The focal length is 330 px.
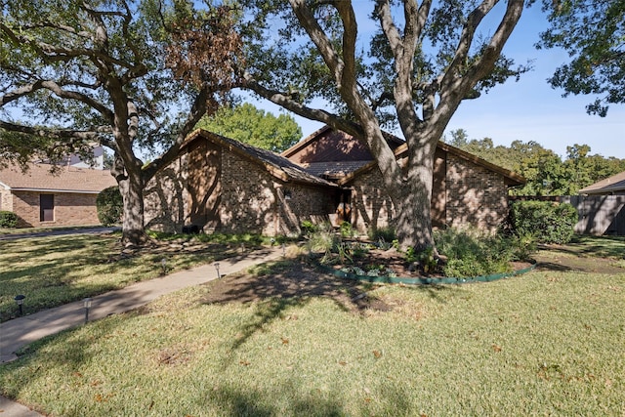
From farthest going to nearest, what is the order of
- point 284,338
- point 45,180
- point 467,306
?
1. point 45,180
2. point 467,306
3. point 284,338

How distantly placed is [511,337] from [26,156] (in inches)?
719

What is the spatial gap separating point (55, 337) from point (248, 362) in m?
2.85

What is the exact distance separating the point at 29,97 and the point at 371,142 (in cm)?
1403

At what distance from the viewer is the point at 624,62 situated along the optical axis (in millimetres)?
12133

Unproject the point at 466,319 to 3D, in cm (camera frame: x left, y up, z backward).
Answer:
(-232, -168, -498)

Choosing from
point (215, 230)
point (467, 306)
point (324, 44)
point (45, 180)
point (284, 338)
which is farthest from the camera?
point (45, 180)

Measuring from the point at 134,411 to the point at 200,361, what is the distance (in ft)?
2.92

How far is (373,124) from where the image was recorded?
9594mm

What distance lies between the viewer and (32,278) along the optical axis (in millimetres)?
7707

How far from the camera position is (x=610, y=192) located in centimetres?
2148

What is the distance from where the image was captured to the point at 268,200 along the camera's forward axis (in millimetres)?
15000

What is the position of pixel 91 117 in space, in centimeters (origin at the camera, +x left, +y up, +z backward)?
(1046, 429, -1562)

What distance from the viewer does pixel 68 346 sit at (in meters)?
4.16

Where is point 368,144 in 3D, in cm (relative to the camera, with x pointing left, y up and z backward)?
(-169, 194, -997)

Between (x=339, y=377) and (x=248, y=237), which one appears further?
(x=248, y=237)

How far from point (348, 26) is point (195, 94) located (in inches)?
361

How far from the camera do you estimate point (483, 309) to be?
5.45m

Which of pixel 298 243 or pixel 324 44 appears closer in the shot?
pixel 324 44

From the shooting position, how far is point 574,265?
30.2 ft

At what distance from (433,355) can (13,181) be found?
28232 millimetres

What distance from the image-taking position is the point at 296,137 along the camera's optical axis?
1719 inches

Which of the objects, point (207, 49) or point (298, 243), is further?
point (298, 243)
